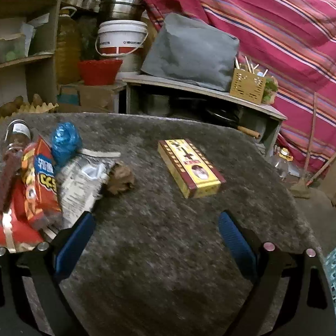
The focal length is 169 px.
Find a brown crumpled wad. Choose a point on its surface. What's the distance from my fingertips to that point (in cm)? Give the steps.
Where the fingertips would meet: at (156, 210), depth ≈ 12.9 cm
Brown crumpled wad: at (121, 178), depth ≈ 19.3 cm
Forward = object depth - fingertip depth = 19.3 - 12.9 = 6.4 cm
Right of the fingertips ≈ -4.0 cm
Down from the fingertips ≈ -2.0 cm
Total distance = sqrt(forward^2 + right^2 + down^2) = sqrt(6.4^2 + (-4.0)^2 + (-2.0)^2) = 7.8 cm
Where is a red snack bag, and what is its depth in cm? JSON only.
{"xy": [42, 181], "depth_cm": 14.8}
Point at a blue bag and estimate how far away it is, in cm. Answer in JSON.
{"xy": [65, 143], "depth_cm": 20.1}
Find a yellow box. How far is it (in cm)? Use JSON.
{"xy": [190, 167], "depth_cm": 23.3}
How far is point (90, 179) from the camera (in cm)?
17.4
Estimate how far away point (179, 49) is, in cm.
65.9
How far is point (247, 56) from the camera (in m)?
0.777
